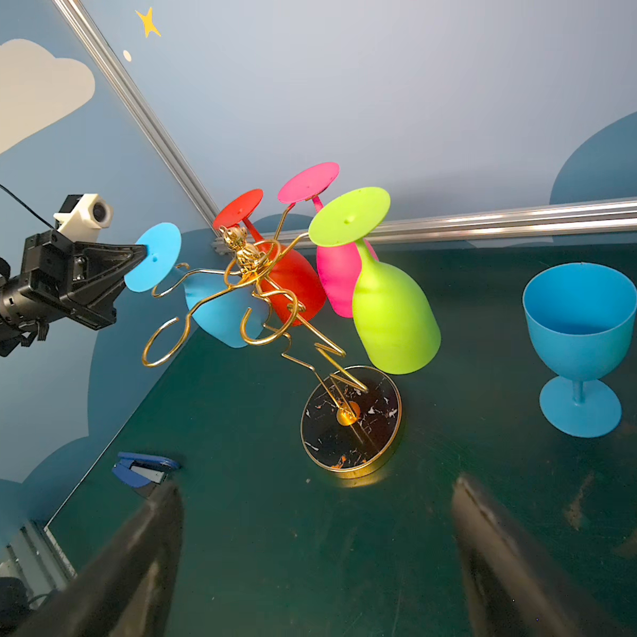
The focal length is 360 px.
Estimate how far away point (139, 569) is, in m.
0.07
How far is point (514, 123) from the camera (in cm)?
50.0
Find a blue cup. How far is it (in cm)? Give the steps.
Location: (580, 299)
Endpoints: (560, 430), (586, 262)
Apparent size = sqrt((586 - 560)**2 + (430 - 262)**2) = 170 px
Physical size ~ 18.3 cm
Distance from the camera = focal length * physical size / apparent size = 360 * 18.3 / 170 = 38.8 cm
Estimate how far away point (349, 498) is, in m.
0.46
